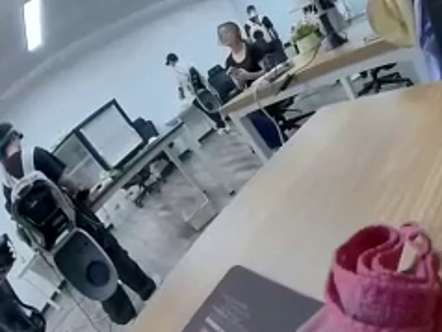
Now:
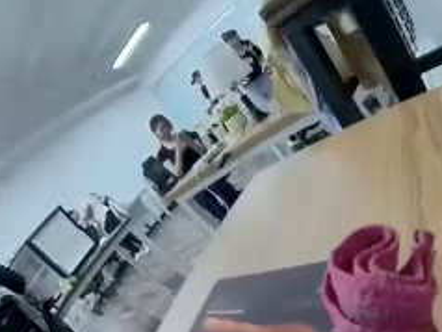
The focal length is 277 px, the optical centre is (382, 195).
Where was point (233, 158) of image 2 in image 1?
[297, 82]
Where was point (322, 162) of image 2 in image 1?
[423, 116]
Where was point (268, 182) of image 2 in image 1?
[336, 124]
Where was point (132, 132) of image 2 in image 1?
[204, 39]
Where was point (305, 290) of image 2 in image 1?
out of view
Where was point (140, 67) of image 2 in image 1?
out of view
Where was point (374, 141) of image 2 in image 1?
out of view
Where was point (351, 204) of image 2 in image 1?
out of view
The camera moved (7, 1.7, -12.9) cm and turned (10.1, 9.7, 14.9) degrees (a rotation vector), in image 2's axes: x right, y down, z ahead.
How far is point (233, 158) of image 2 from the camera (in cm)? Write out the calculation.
Same point in image 1: (297, 82)
Lens distortion: too large to triangulate
Estimated depth ≈ 99.4 cm
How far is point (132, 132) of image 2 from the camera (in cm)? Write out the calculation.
Same point in image 1: (204, 39)
Lens distortion: too large to triangulate
Estimated depth ≈ 407.9 cm
